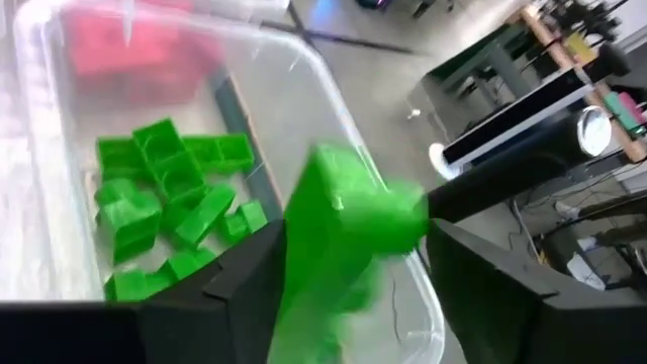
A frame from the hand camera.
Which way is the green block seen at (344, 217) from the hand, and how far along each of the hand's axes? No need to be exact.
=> 4 millimetres left; 13 millimetres up; 11 millimetres back
